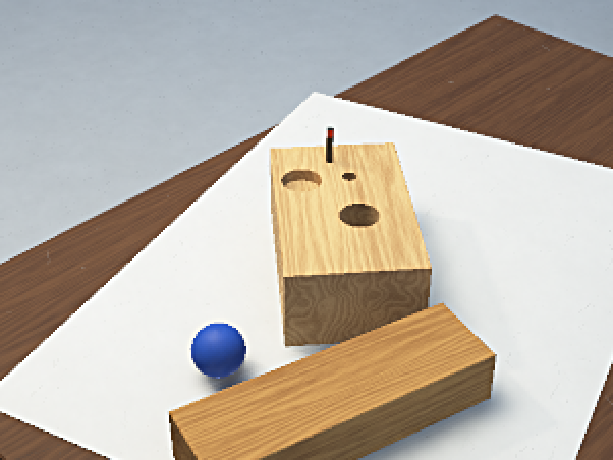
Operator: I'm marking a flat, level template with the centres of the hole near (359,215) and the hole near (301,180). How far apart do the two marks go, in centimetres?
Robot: 7 cm
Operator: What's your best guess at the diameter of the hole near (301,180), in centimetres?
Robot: 4 cm
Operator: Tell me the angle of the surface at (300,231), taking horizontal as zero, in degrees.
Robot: 0 deg
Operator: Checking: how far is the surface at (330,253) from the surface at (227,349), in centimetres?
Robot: 11 cm
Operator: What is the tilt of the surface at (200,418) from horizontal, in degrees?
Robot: 0 deg
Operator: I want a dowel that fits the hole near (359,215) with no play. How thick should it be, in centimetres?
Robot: 3 cm
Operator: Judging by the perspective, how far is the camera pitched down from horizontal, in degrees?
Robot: 37 deg
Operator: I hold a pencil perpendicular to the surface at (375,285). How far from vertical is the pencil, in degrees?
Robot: 90 deg
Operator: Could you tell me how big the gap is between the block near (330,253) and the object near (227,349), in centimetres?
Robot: 4 cm
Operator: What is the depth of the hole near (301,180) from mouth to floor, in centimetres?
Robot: 1 cm
